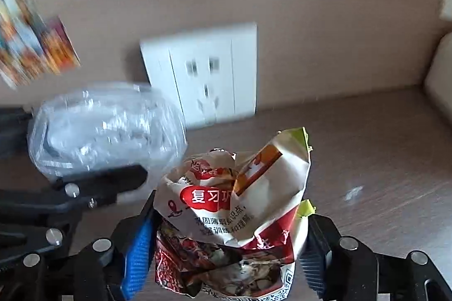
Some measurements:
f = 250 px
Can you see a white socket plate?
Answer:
yes
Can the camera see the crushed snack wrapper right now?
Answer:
yes
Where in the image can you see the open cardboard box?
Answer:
I can't find the open cardboard box in this picture.
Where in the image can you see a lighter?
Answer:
The camera can't see the lighter from here.
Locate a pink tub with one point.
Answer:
I can't answer that: there isn't a pink tub in the photo.
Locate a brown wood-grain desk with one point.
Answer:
column 405, row 210
